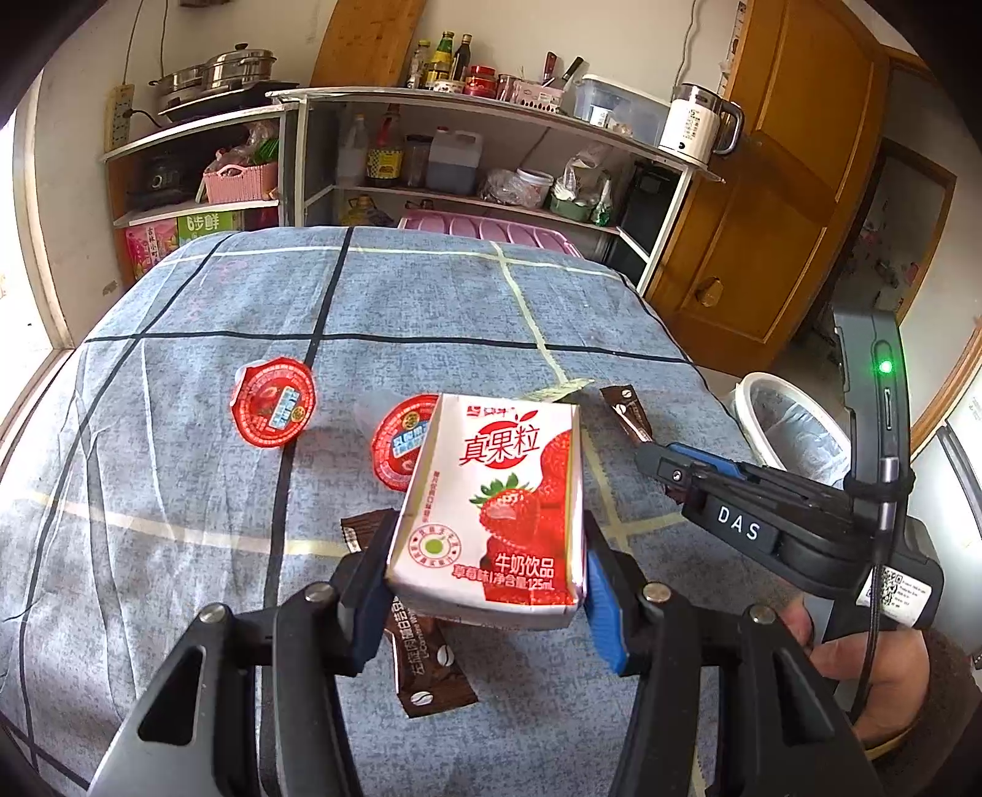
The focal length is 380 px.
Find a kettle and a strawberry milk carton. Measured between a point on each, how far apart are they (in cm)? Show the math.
Kettle: pixel (690, 133), depth ≈ 64.3 cm
Strawberry milk carton: pixel (489, 535), depth ≈ 9.9 cm
Gap across the image ≈ 92.5 cm
Depth gap = 64.3 - 9.9 = 54.4 cm
Straight-line distance = √(gap across the image² + depth gap²) = √(92.5² + 54.4²) = 107.3 cm
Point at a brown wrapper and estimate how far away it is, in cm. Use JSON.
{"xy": [431, 682], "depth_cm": 11.0}
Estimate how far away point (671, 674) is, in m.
0.05
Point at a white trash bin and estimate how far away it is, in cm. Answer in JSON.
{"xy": [792, 435], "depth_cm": 38.9}
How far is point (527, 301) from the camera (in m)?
0.34
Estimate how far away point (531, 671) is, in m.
0.13
